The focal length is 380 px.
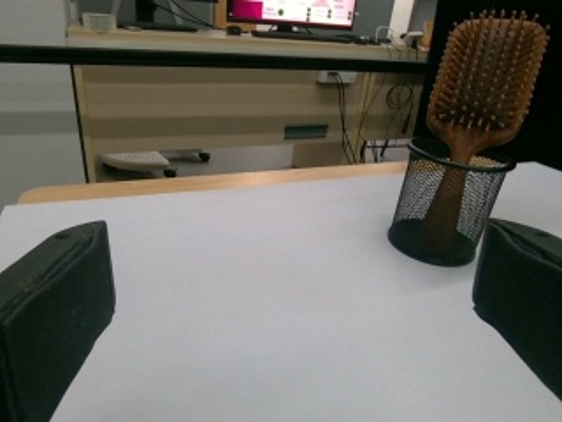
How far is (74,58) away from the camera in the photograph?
0.92m

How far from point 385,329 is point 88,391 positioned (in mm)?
192

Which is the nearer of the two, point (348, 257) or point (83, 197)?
point (348, 257)

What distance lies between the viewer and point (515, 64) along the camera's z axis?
0.35 meters

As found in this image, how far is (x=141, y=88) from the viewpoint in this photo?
51.19 inches

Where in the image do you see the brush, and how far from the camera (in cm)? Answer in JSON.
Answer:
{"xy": [485, 72], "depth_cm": 35.3}

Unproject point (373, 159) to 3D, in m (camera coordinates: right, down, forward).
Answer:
(0.431, -0.245, 1.835)

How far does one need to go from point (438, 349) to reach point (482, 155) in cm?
20.0

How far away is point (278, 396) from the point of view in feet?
0.70

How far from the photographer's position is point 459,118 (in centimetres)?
36.1

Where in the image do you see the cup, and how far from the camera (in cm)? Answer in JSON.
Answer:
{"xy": [450, 211], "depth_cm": 33.7}

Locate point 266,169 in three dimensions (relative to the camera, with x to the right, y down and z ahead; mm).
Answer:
(-90, -236, 2180)

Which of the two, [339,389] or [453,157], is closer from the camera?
[339,389]

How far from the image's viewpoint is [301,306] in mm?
284

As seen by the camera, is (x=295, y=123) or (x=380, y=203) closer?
(x=380, y=203)

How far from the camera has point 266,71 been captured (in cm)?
145.9

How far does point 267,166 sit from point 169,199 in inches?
71.48

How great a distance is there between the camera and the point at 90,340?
77 mm

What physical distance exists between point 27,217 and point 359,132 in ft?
5.08
